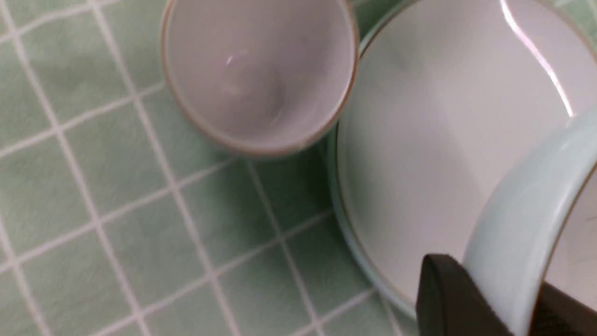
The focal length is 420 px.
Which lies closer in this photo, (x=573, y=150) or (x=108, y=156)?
(x=573, y=150)

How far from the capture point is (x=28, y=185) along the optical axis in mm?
208

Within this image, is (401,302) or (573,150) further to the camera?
(401,302)

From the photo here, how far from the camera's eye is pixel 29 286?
0.674ft

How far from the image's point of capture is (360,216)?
217mm

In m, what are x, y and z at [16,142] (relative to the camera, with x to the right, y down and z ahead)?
(-0.135, -0.012, 0.208)

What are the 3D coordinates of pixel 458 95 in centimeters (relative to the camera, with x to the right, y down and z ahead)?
(8.9, -4.1, 23.8)

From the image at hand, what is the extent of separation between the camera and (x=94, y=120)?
0.21 m

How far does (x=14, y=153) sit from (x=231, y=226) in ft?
0.36

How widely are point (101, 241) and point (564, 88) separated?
26.6 cm

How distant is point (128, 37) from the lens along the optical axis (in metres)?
0.22

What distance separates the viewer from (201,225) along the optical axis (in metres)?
0.22

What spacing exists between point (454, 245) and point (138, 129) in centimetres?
17.6

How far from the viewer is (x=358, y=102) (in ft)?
0.72

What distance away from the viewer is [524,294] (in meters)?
0.09

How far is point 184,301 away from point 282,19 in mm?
150

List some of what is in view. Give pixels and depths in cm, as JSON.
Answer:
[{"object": "pale blue-green bowl", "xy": [519, 220], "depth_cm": 9.5}, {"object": "small cup", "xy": [256, 69], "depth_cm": 22.6}, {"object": "pale blue-green plate", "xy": [420, 139], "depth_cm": 23.3}]

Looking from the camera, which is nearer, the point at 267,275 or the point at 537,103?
the point at 267,275
